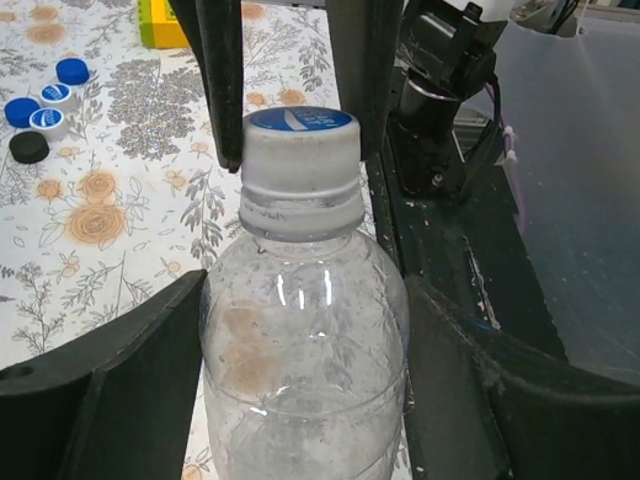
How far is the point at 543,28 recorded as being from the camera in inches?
27.63

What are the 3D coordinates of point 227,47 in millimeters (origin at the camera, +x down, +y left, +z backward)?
(-39, 19, -97)

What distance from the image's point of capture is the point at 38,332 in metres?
0.329

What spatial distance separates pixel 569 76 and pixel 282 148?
2.166ft

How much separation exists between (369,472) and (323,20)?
1.966 ft

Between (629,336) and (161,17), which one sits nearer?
(629,336)

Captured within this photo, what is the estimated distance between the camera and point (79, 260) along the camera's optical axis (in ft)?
1.200

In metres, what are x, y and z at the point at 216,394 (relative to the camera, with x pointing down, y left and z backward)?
(0.042, 0.028, -0.131)

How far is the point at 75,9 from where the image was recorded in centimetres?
55.4

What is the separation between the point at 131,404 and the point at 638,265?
49.7 cm

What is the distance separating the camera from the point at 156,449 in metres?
0.101

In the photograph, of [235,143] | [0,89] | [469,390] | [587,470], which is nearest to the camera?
[587,470]

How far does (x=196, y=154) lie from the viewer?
17.62 inches

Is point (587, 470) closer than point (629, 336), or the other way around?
point (587, 470)

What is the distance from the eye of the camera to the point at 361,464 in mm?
130

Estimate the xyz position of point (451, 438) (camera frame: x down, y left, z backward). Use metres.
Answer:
(0.040, -0.026, -0.097)

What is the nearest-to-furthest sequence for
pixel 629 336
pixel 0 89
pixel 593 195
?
pixel 629 336
pixel 0 89
pixel 593 195

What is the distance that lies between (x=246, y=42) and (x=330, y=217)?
20.34 inches

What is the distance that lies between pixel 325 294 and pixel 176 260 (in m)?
0.286

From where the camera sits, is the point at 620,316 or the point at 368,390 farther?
the point at 620,316

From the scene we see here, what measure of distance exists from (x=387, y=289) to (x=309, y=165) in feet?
0.139

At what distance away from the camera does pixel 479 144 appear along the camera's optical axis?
0.516 meters

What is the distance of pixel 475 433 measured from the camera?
3.26 inches
